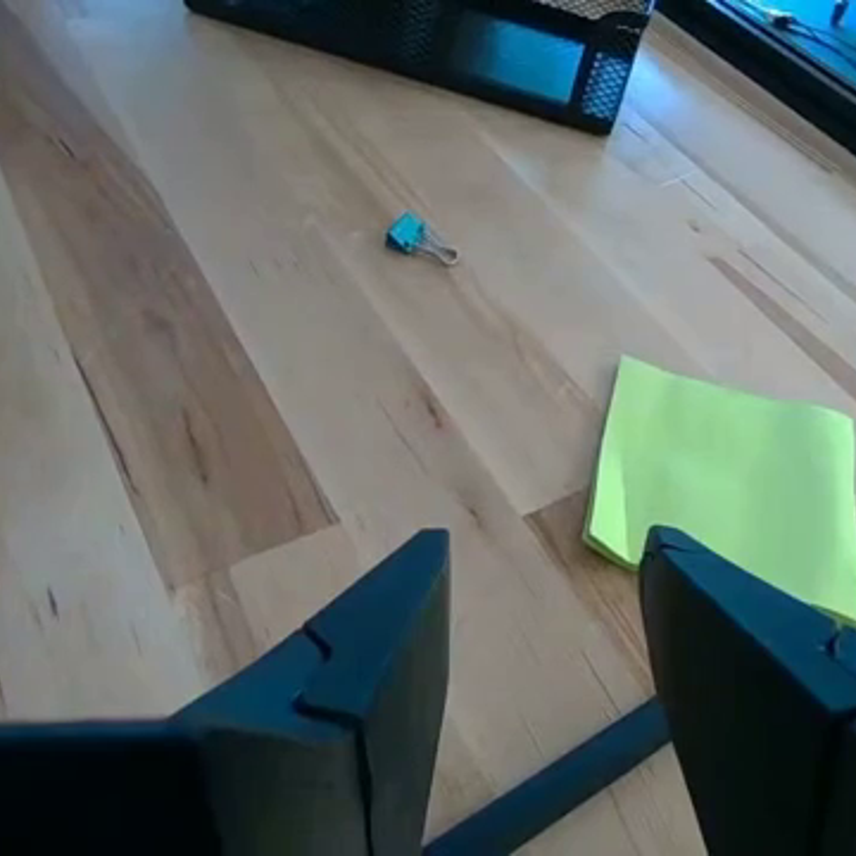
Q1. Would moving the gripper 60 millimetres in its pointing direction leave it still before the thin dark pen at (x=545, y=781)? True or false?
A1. False.

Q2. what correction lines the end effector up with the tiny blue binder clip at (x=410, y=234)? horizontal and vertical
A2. 37 millimetres to the left, 25 millimetres up.

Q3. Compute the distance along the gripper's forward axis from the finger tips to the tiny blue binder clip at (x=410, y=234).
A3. About 180 millimetres.

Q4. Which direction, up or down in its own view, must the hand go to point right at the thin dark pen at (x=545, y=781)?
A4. Down.

